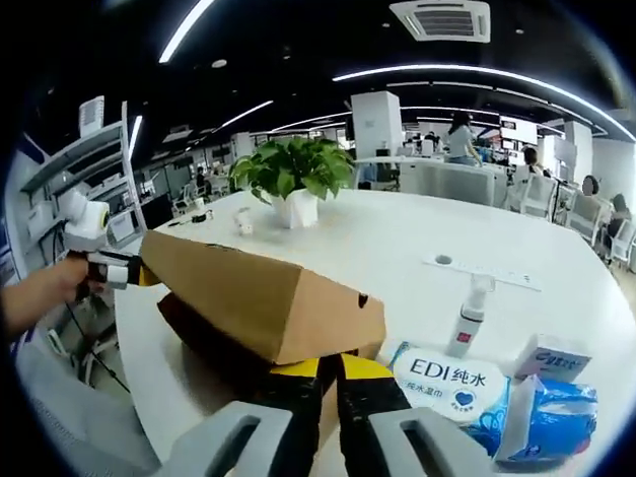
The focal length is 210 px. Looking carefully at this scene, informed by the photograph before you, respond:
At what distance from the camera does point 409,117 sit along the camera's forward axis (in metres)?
5.517

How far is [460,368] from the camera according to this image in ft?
0.438

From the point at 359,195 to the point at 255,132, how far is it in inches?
245.36

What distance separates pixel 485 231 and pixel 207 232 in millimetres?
1028

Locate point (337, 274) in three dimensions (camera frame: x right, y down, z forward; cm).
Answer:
(3.9, 7.3, 42.7)

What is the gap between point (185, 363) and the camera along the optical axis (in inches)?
9.58

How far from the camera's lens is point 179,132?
4.487 m

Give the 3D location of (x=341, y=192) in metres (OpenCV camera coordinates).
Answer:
(0.124, -0.250, 1.136)

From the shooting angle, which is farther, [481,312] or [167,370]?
[167,370]

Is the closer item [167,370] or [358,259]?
[167,370]

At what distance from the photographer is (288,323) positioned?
7.6 centimetres

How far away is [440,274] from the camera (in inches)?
14.63

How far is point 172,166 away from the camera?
5.186 m

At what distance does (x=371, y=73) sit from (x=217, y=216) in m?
4.161

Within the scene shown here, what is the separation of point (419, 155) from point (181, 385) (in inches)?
212.81

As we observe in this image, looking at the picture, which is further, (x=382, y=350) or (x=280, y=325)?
(x=382, y=350)

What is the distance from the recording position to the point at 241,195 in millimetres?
1577

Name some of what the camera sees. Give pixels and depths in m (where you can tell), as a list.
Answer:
- spray bottle [471, 313]: 0.168 m
- wet wipes pack [447, 384]: 0.124 m
- box [214, 338]
